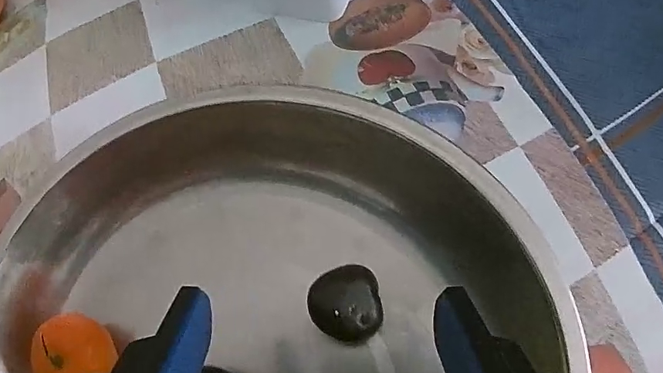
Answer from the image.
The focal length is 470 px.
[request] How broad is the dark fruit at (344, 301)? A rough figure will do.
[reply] 1 inch
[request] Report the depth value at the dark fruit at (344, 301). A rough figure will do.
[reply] 6 inches
